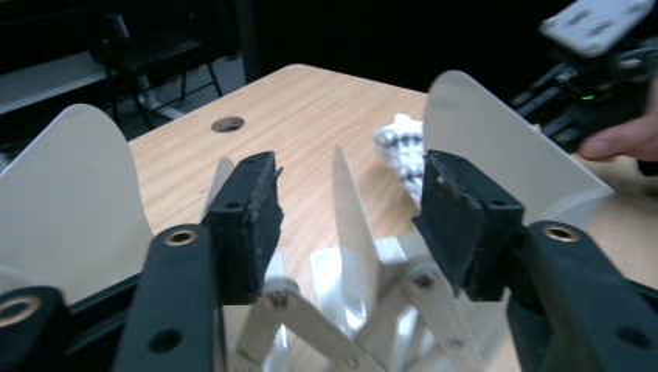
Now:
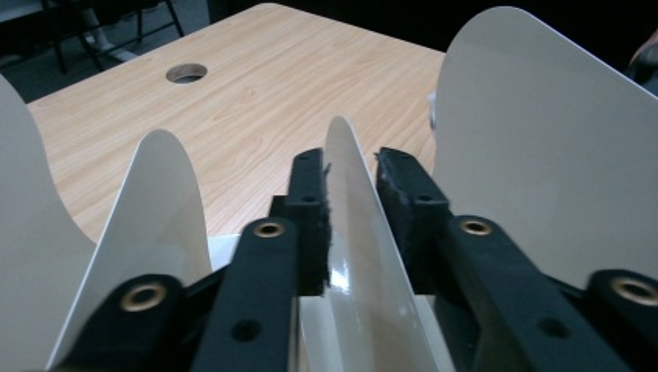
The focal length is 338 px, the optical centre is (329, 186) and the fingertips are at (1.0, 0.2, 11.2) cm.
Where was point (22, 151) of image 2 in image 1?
[125, 179]
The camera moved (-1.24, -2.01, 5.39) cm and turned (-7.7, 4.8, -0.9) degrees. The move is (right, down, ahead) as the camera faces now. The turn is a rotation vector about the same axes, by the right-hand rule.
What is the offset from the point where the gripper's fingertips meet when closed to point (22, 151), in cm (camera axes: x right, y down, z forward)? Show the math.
In image 1: (125, 179)
Lens distortion: small
Without the rotation = (125, 179) rotated by (7.7, -4.8, 0.9) degrees = (82, 128)
Parallax in x = 82 - 22 = 60 px
Pixels from centre = 82 - 329 = -247 px
Depth = (focal length * move right - pixels from centre * move ahead) / parallax = (338 * (-1.24) - (-247) * 5.39) / 60 = (-419.12 - (-1331.33)) / 60 = 912.21 / 60 = 15.2 cm
Right of the camera = (x - centre x) * depth / focal length = (22 - 329) * 15.2 / 338 = -13.8 cm
Down from the camera = (y - centre y) * depth / focal length = (151 - 186) * 15.2 / 338 = -1.6 cm
From the fingertips = (right, down, depth) - fingertips = (-13.8, -1.6, 15.2) - (1.0, 0.2, 11.2) = (-14.8, -1.8, 4.0) cm
Would the fingertips close on that exact spot? no
